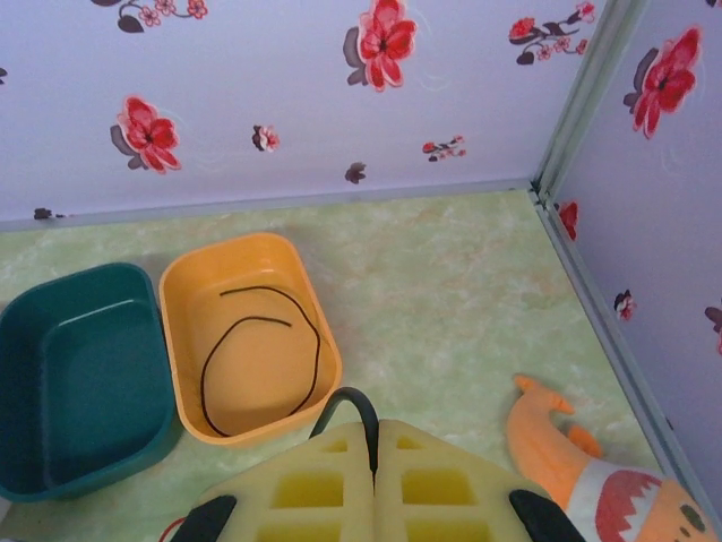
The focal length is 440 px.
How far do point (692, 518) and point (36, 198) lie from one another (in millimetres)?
863

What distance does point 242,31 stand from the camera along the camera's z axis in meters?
0.504

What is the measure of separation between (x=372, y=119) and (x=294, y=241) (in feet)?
0.667

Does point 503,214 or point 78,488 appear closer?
point 78,488

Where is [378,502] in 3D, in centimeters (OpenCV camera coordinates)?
(0.2, 3.3, 6.2)

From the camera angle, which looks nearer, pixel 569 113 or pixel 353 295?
pixel 353 295

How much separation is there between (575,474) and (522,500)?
38.6 cm

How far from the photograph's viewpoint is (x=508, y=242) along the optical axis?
62.9 cm

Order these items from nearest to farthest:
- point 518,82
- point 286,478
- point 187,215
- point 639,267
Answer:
point 286,478
point 639,267
point 518,82
point 187,215

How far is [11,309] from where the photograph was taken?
48.7cm

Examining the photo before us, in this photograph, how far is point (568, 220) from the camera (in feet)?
2.311

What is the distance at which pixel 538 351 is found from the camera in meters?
0.527

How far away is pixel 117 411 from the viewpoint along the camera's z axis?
0.480 meters

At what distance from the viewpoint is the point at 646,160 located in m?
0.521

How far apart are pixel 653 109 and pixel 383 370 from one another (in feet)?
1.427

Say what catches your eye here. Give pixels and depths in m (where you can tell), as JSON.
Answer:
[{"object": "orange bin", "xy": [241, 272], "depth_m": 0.580}, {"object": "black cable", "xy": [344, 393]}, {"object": "orange soft toy", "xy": [553, 447], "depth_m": 0.404}]

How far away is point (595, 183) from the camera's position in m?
0.622

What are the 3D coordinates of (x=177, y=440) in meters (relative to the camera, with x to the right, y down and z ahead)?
(-0.192, 0.177, 0.457)
